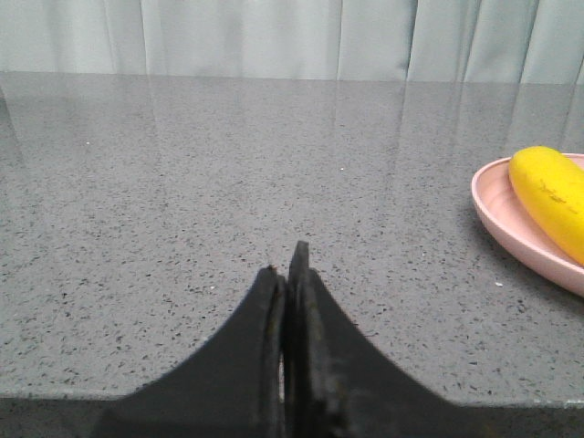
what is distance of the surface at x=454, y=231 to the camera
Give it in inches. 11.9 in
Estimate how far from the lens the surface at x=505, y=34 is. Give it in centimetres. 73.1 cm
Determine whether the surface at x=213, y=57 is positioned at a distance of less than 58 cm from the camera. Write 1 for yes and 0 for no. 0
